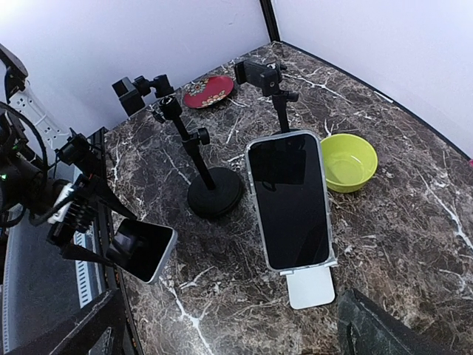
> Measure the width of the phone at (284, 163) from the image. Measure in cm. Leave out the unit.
7.5
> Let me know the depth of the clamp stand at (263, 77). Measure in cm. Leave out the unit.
31.2
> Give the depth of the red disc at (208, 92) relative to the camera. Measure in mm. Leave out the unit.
726
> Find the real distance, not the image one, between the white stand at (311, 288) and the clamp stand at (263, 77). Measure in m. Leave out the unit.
0.302
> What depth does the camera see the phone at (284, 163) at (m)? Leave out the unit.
0.245
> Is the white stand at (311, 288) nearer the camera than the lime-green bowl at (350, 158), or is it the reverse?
white stand
